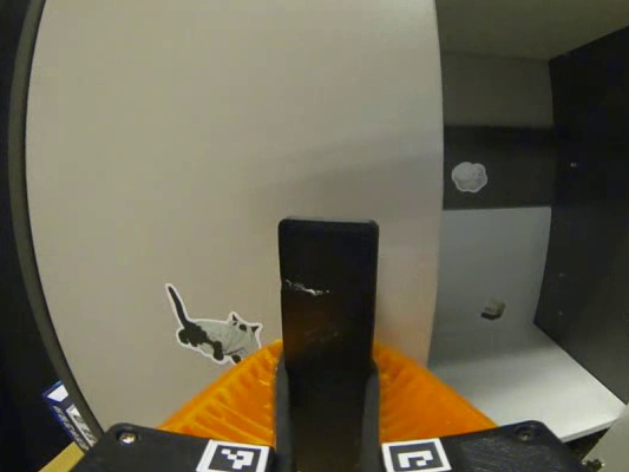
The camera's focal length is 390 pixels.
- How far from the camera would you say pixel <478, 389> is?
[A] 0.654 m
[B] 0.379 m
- [B]
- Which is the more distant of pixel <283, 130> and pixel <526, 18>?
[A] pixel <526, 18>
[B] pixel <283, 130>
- [A]
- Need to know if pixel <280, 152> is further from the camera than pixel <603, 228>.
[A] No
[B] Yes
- [A]
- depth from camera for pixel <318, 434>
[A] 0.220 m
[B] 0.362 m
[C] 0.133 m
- [C]
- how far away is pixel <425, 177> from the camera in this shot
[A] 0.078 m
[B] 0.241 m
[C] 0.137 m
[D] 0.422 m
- [C]
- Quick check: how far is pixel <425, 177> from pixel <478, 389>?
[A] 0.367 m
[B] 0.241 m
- [A]
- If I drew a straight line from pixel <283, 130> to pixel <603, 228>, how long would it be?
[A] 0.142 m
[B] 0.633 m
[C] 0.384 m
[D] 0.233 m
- [C]
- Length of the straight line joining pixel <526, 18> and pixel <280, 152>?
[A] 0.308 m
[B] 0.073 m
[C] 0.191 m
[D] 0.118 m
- [A]
